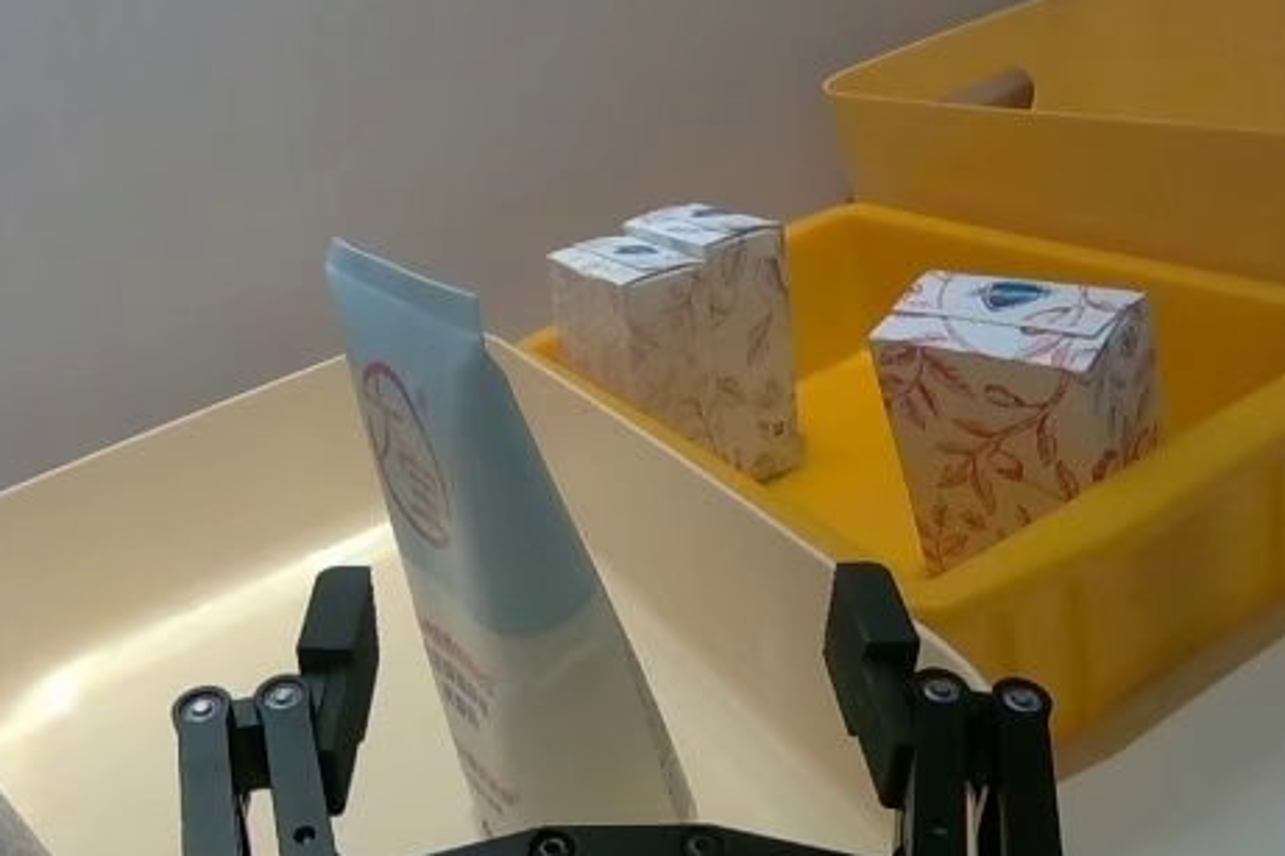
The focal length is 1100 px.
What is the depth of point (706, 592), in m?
0.317
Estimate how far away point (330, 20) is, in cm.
43.8
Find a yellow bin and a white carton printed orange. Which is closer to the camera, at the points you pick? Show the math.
Yellow bin: pixel (1055, 121), depth ~ 37.6 cm
White carton printed orange: pixel (1018, 386), depth ~ 26.8 cm
Depths: 26.8 < 37.6
Closer to the camera: white carton printed orange
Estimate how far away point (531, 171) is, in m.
0.489
